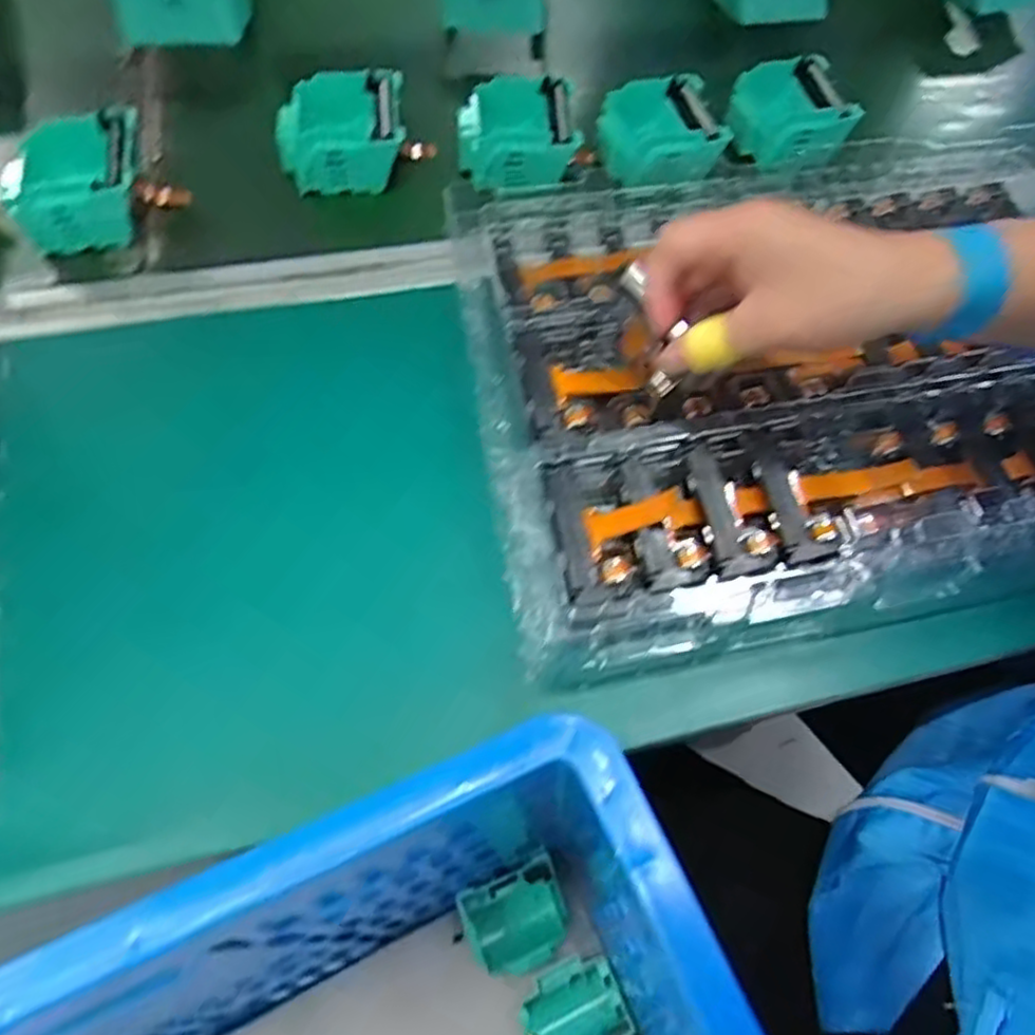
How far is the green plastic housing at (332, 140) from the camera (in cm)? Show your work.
Edges: (274, 132), (406, 132)
Real size ≈ 8.9 cm
Apparent size = 406 − 274 = 132 px
Focal length ≈ 750 px
Distance from the camera = focal length × real size ÷ apparent size = 750 × 8.9 ÷ 132 = 50.6 cm
